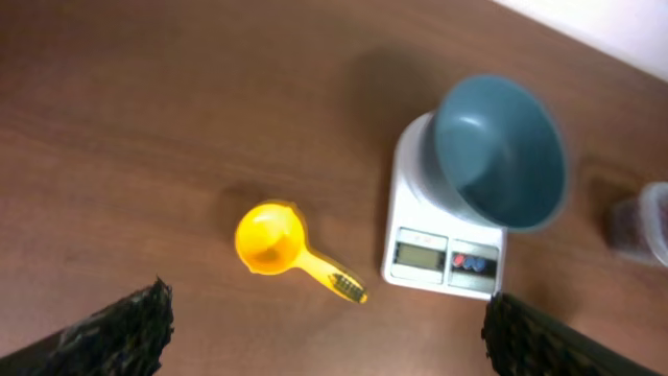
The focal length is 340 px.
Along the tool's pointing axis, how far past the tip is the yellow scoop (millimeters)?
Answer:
approx. 205mm
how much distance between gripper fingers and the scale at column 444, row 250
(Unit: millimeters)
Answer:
approx. 322mm
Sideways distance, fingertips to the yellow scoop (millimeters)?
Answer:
63mm left
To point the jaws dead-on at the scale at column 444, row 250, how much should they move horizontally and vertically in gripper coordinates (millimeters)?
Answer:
126mm right; 162mm down
